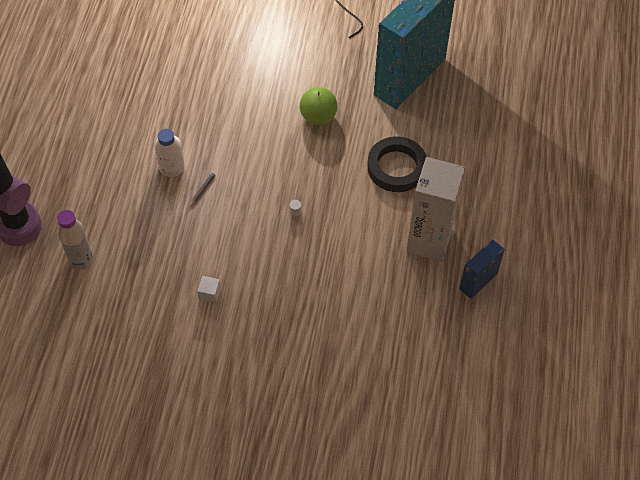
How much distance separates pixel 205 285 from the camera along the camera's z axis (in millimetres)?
1923

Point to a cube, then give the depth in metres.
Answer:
[209, 289], 1.919 metres

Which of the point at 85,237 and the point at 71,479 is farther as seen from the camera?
the point at 85,237

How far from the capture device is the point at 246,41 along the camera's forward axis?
2254mm

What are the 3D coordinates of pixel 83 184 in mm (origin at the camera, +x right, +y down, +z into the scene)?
(-448, -105, 2070)

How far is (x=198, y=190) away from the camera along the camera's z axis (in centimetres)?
205.8

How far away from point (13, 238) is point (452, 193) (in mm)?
791

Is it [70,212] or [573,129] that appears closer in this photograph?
[70,212]

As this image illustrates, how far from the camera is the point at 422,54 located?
2110 millimetres

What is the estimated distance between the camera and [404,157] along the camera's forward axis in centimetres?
210.6

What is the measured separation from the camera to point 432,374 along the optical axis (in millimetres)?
1872

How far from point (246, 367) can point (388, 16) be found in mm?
691

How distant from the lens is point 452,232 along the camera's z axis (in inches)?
79.50

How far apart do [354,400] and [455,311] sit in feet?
0.814

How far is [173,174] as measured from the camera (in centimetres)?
207.3

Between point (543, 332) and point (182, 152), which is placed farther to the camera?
point (182, 152)

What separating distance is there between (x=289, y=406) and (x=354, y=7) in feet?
2.976

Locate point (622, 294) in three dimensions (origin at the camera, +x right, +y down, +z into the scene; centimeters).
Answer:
(54.0, 9.7, 195.4)
